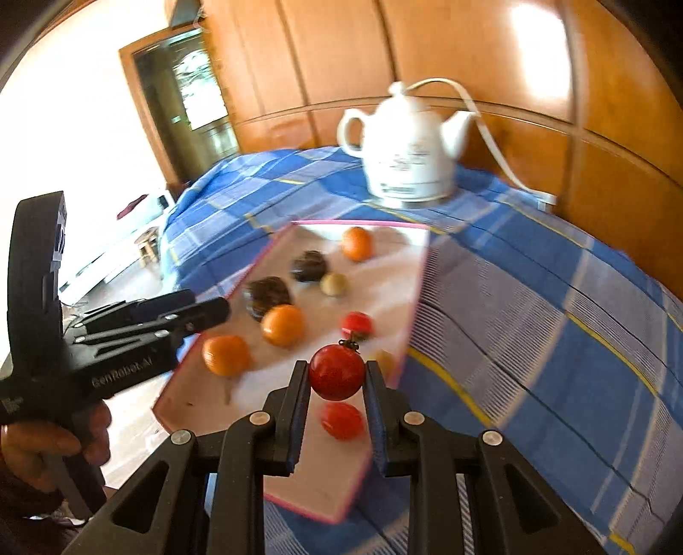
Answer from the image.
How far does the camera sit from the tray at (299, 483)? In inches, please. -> Its depth is about 5.8 in.
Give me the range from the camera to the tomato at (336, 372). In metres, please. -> Roughly 0.109 m from the viewpoint.
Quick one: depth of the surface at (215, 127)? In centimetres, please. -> Depth: 315.5 cm.
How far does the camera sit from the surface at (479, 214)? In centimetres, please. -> Approximately 33.1 cm.
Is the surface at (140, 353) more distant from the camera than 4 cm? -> yes
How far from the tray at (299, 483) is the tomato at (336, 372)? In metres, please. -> That's roughly 0.108 m.
